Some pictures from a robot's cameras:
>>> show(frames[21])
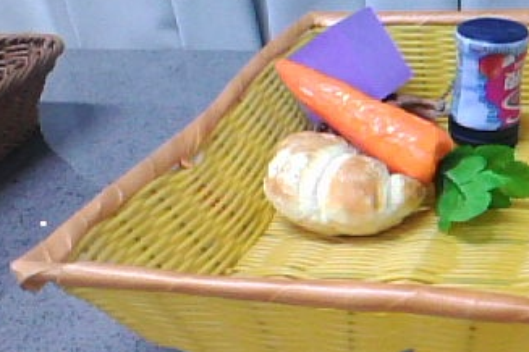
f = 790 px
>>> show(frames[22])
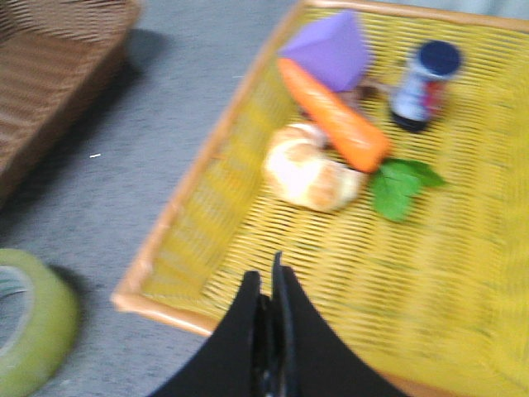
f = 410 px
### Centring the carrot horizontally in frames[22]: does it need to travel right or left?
left

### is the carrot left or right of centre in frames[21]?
right

